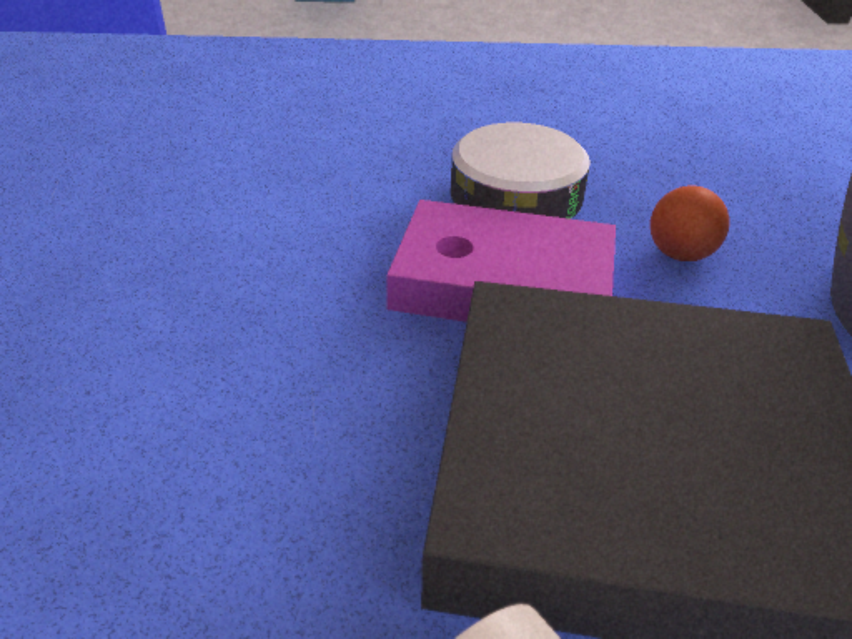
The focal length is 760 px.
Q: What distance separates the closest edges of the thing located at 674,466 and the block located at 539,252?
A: 0.7 cm
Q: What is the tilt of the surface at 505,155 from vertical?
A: 90 degrees
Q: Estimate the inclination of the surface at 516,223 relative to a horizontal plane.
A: 0 degrees
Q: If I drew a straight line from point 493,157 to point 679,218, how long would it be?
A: 11.6 cm
